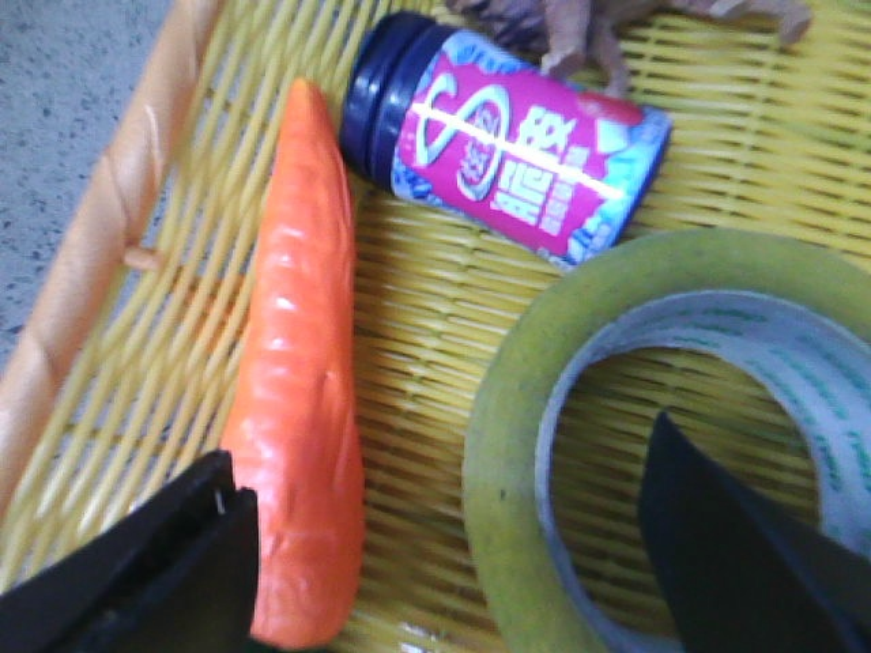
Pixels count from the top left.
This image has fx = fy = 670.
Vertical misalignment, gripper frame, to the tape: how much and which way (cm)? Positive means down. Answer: -2.0
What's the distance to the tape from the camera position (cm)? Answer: 14.8
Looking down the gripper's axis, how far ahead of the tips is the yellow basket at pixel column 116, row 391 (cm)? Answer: 4.6
